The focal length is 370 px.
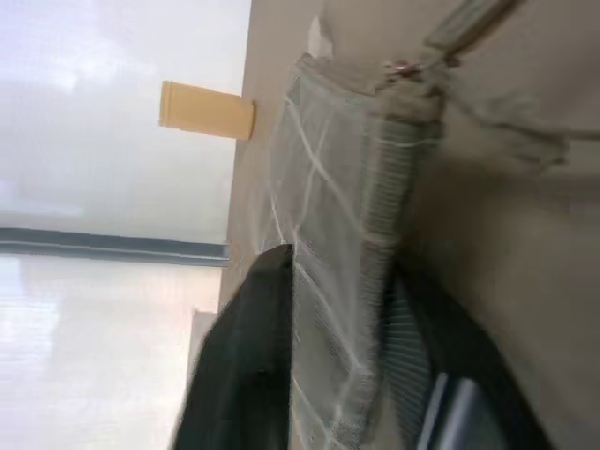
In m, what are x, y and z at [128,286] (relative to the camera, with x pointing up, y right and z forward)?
(-0.129, -0.367, 0.771)

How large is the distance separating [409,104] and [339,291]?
51 mm

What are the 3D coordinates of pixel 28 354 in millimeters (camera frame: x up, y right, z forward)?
(-266, -562, 742)

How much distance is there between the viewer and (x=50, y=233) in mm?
754

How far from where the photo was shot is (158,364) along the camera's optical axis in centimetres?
81.6

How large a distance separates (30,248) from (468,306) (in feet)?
2.863

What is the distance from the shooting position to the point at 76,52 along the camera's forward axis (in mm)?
635

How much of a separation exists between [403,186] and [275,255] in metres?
0.032

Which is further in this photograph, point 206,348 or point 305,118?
point 305,118

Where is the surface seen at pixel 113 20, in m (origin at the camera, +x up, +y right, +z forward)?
(0.352, -0.325, 0.624)

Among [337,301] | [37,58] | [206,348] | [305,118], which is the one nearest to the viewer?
[206,348]

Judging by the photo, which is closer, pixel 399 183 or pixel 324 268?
pixel 399 183

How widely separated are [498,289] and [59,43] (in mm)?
788

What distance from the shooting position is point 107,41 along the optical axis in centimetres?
63.6

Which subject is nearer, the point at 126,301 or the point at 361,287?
the point at 361,287

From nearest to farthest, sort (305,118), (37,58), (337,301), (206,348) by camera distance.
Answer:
(206,348)
(337,301)
(305,118)
(37,58)

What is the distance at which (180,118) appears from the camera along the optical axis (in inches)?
16.17

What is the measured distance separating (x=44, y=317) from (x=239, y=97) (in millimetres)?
643

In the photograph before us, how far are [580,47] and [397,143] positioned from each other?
1.55 inches

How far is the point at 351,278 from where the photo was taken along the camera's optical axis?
3.45 inches

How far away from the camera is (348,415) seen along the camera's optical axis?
0.327 ft

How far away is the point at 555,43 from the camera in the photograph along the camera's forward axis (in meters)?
0.071

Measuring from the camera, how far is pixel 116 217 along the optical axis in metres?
0.771
